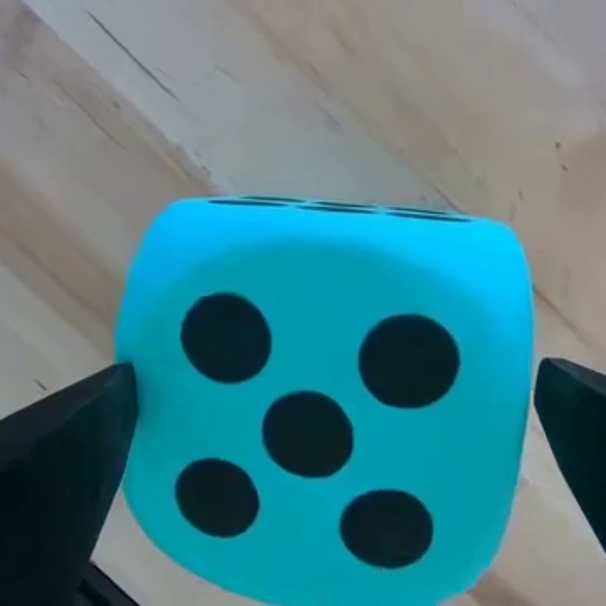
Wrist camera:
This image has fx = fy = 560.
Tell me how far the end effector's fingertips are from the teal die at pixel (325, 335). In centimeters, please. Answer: 1.5
